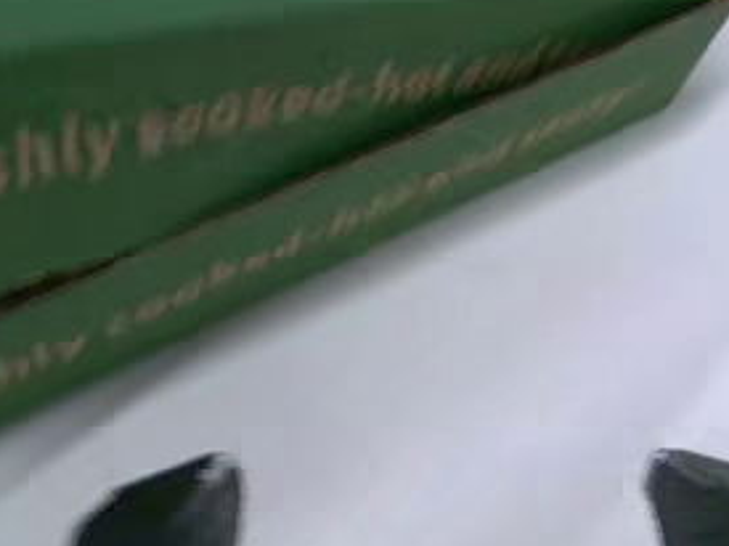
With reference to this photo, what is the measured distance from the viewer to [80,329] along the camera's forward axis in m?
0.18

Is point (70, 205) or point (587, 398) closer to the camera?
point (70, 205)

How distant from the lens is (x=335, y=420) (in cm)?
20.8

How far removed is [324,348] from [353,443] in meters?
0.02

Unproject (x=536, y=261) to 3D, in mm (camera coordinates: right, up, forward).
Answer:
(38, 2, 233)

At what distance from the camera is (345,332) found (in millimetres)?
219

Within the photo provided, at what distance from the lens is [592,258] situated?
0.770 ft

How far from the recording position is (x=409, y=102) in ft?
0.63

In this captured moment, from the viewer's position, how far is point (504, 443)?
0.685 ft

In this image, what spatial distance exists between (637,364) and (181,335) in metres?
0.10

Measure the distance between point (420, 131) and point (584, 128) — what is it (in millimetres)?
56

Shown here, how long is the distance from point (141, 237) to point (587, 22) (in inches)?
3.81

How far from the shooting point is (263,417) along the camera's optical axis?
20.7 centimetres

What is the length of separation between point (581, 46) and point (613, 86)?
0.02 m

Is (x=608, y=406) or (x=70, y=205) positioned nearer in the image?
(x=70, y=205)

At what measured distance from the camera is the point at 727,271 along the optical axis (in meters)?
0.24

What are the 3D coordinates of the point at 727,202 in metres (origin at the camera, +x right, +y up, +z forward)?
(0.086, 0.016, 0.247)

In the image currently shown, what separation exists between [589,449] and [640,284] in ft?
0.14

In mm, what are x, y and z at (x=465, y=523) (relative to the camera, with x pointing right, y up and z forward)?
(20, -49, 199)

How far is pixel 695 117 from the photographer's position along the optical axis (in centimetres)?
25.8
